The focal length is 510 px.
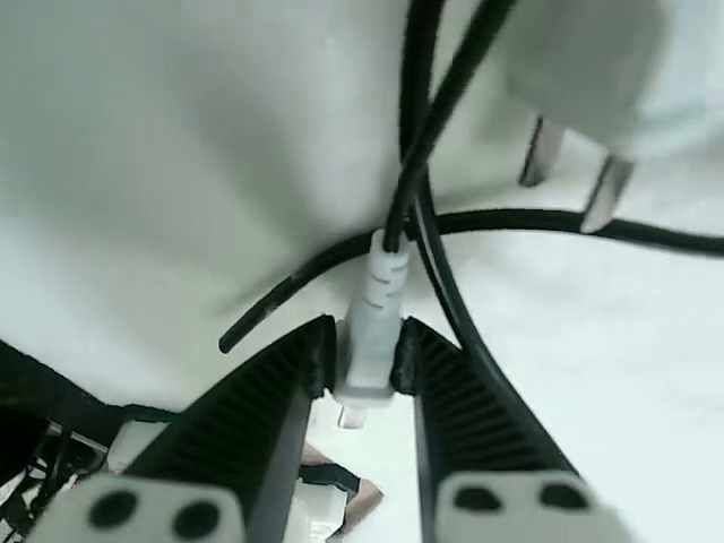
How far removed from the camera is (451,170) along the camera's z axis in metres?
0.100

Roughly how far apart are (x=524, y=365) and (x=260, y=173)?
8.6 centimetres

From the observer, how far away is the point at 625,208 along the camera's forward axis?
0.326ft

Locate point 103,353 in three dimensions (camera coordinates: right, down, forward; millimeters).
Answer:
(-85, 30, 175)

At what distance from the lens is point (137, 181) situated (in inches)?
4.57

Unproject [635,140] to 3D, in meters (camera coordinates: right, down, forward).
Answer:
(0.035, -0.016, 0.065)

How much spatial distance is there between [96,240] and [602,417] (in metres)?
0.148

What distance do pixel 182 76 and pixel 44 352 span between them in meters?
0.132

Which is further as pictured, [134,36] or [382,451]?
[382,451]

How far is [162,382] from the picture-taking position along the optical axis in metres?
0.183

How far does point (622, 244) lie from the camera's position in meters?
0.106

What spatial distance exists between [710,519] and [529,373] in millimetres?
111

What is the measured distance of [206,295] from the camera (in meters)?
0.142

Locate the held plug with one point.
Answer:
[376, 289]

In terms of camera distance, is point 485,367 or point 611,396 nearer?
point 485,367

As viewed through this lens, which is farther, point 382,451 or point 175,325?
point 382,451

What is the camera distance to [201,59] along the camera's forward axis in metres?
0.093

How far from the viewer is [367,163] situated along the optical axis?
4.04 inches
